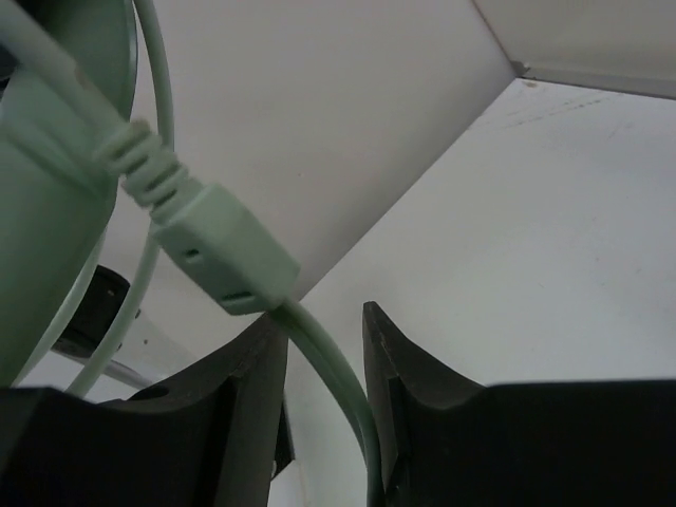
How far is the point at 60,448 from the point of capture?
0.035m

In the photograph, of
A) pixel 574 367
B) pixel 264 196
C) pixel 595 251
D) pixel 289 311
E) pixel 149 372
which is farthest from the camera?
pixel 264 196

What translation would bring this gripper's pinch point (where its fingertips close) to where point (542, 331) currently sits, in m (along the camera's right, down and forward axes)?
(0.227, 0.062, 0.306)

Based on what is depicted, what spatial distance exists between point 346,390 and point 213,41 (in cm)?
75.3

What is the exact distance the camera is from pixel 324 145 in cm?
84.1

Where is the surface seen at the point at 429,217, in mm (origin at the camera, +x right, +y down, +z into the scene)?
(157, -70, 734)

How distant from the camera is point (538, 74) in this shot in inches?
29.54

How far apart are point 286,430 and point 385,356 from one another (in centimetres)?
63.9

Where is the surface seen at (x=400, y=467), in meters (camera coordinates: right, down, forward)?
(0.009, 0.032, 0.064)

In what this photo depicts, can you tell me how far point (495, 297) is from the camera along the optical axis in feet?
1.730

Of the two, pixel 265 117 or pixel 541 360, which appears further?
pixel 265 117

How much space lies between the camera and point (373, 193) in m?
0.918

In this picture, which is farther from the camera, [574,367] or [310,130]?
[310,130]

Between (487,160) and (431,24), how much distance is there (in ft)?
0.990

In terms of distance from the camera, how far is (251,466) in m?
0.087

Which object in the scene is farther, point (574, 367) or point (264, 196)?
point (264, 196)

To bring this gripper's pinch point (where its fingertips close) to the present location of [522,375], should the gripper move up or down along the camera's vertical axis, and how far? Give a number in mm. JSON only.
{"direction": "down", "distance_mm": 107}

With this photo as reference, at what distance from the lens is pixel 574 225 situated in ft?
1.650

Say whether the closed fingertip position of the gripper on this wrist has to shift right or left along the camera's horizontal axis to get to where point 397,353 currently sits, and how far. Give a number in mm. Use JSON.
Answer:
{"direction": "right", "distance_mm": 18}

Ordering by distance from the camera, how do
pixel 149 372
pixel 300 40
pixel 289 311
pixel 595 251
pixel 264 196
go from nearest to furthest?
pixel 289 311 → pixel 595 251 → pixel 149 372 → pixel 300 40 → pixel 264 196

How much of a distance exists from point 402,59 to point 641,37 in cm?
39.5

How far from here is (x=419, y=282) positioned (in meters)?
0.651

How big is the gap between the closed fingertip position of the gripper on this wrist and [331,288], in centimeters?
68.8

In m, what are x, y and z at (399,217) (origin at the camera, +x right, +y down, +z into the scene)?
(0.115, -0.076, 0.804)

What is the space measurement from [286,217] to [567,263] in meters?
0.562

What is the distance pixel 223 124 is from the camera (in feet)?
2.529

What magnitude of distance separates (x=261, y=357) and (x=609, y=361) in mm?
405
